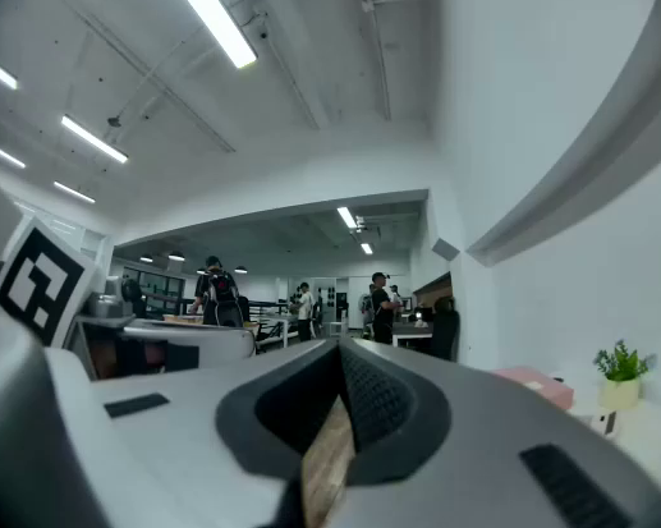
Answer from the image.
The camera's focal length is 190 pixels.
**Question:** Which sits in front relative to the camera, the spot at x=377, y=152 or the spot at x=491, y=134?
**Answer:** spot at x=491, y=134

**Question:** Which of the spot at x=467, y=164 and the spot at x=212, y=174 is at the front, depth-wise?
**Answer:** spot at x=467, y=164

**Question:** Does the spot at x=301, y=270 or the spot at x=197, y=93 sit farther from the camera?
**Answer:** spot at x=301, y=270

